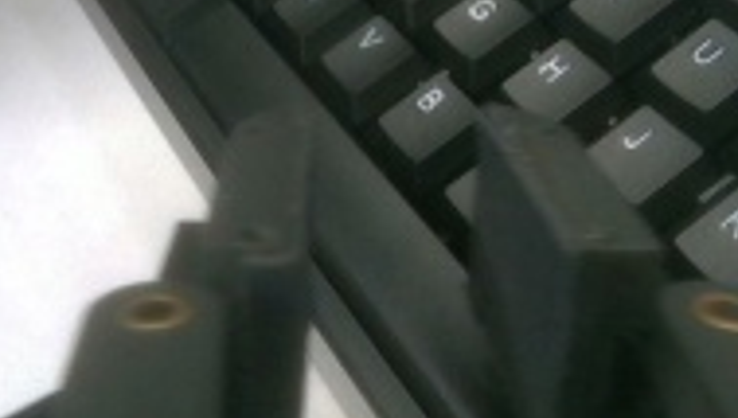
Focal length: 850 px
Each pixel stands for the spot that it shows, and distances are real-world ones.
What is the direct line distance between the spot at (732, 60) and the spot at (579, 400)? I'd say 77 millimetres.
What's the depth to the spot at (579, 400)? I'd estimate 79 millimetres.
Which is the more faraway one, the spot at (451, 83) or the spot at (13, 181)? The spot at (13, 181) is the more distant one.
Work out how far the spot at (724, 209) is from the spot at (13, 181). Estimated: 144 millimetres.
